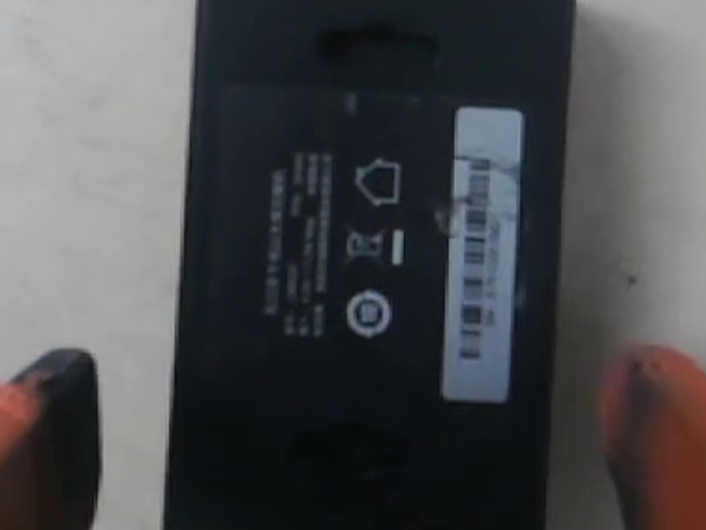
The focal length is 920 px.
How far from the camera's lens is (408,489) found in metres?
0.128

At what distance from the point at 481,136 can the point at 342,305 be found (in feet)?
0.097

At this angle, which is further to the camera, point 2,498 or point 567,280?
point 567,280

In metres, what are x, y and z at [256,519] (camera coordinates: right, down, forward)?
(-0.013, 0.034, 0.129)

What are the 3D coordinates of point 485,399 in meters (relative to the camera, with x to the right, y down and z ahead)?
(0.018, 0.018, 0.127)

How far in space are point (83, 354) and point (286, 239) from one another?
0.097 ft

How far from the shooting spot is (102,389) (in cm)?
15.2

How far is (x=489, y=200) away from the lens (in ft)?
0.407

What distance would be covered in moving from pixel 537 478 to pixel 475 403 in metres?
0.013

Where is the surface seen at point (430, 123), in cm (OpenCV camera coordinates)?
(1.1, -1.9, 12.3)

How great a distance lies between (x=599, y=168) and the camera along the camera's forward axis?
147mm

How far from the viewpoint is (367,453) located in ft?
0.420

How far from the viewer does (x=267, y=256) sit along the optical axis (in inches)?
4.95

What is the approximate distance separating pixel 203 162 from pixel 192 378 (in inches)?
1.15

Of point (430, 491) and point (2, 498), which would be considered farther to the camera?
point (430, 491)

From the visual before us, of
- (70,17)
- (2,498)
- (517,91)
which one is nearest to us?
(2,498)

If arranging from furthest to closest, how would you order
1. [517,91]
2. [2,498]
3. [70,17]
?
[70,17] > [517,91] > [2,498]

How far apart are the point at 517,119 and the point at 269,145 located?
34 mm

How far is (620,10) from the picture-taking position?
0.144 meters

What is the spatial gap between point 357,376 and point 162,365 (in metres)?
0.040

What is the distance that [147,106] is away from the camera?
14.8 cm

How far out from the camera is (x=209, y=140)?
0.407ft
